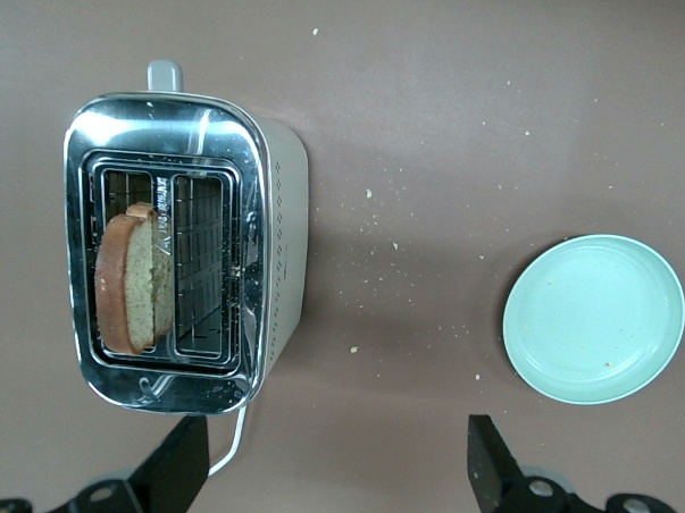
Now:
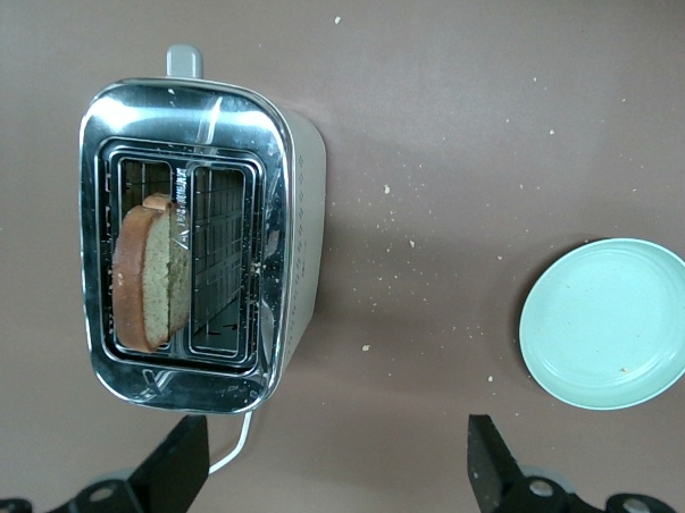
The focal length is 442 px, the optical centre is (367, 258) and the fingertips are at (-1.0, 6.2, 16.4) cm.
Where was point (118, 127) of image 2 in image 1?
[100, 140]
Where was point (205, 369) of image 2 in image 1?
[189, 371]
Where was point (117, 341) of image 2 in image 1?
[104, 346]
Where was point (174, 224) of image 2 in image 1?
[156, 231]
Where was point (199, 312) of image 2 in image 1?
[184, 316]
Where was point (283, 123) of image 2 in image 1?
[258, 132]
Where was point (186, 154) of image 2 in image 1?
[166, 164]
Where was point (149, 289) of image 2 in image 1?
[132, 294]
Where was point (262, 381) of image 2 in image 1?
[246, 382]
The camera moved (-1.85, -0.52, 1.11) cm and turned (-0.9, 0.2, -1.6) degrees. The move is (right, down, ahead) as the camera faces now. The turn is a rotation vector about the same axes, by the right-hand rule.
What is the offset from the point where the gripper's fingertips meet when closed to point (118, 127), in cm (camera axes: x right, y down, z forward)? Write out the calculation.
In image 1: (100, 140)
Lens distortion: small
With the camera's turn undone = (100, 140) rotated by (0.9, -0.2, 1.6) degrees = (100, 125)
Parallax in x = 100 - 118 = -18 px
Pixels from centre = 100 - 367 = -267 px
Depth = (focal length × move right - pixels from centre × move ahead) / parallax = (442 × (-1.85) - (-267) × 1.11) / (-18) = (-817.7 - (-296.37)) / (-18) = -521.33 / (-18) = 29.0 cm
Right of the camera ≈ -16.5 cm
Down from the camera ≈ -8.7 cm
Offset = (right, down, depth) - fingertips = (-16.5, -8.7, 29.0) - (-1.0, 6.2, 16.4) = (-15.5, -14.9, 12.6) cm
Between the fingers? no
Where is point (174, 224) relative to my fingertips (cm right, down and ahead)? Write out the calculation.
In image 1: (156, 231)
Lens distortion: small
With the camera's turn undone = (156, 231) rotated by (0.9, -0.2, 1.6) degrees = (155, 218)
Parallax in x = 155 - 174 = -19 px
Pixels from centre = 155 - 367 = -212 px
Depth = (focal length × move right - pixels from centre × move ahead) / parallax = (442 × (-1.85) - (-212) × 1.11) / (-19) = (-817.7 - (-235.32)) / (-19) = -582.38 / (-19) = 30.7 cm
Right of the camera = (x - centre x) × depth / focal length = (174 - 367) × 30.7 / 442 = -13.4 cm
Down from the camera = (y - centre y) × depth / focal length = (224 - 258) × 30.7 / 442 = -2.4 cm
Offset = (right, down, depth) - fingertips = (-13.4, -2.4, 30.7) - (-1.0, 6.2, 16.4) = (-12.4, -8.6, 14.3) cm
Between the fingers? no
